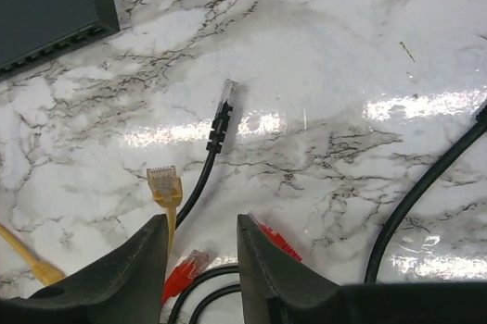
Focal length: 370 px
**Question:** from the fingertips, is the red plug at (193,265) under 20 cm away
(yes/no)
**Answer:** Yes

